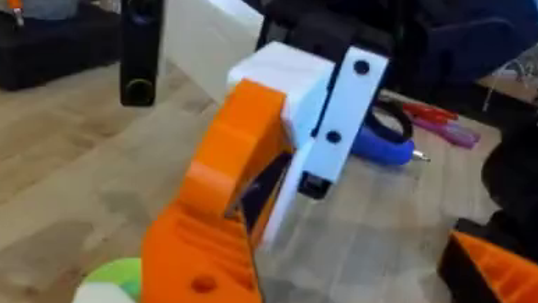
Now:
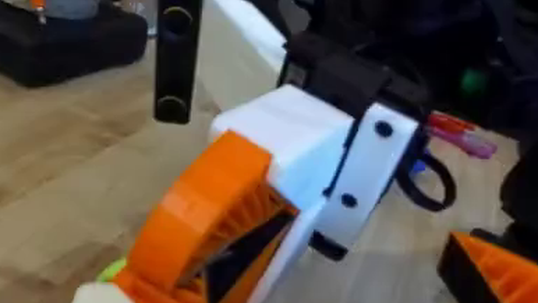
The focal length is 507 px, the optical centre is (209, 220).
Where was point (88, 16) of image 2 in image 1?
[67, 15]
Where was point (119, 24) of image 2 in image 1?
[99, 23]
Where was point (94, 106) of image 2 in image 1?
[75, 108]
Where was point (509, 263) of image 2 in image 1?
on the gripper
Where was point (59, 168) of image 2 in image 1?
[41, 172]
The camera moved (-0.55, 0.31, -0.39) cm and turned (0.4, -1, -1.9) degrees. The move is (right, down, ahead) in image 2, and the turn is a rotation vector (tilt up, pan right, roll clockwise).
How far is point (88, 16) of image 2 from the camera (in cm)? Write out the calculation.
In image 1: (67, 15)
Lens distortion: small
Without the rotation = (67, 15) rotated by (-0.4, 1, 1.9) degrees = (84, 16)
Shift in x = 84 − 88 = -4 px, too small to triangulate
Depth ≈ 67.6 cm
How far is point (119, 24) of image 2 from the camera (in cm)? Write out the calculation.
In image 1: (99, 23)
Lens distortion: small
Without the rotation = (99, 23) rotated by (-0.4, 1, 1.9) degrees = (115, 24)
Shift in x = 115 − 119 = -4 px, too small to triangulate
Depth ≈ 69.5 cm
